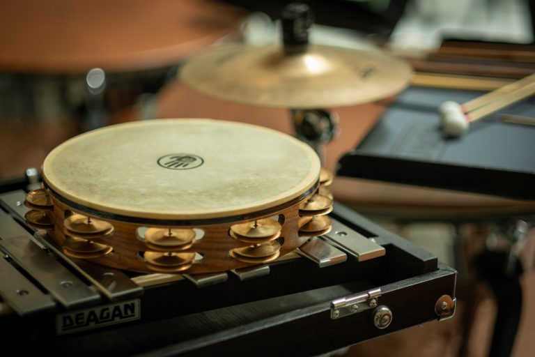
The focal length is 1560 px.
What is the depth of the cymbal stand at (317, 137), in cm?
169.0
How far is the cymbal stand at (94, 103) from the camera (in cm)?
204.5
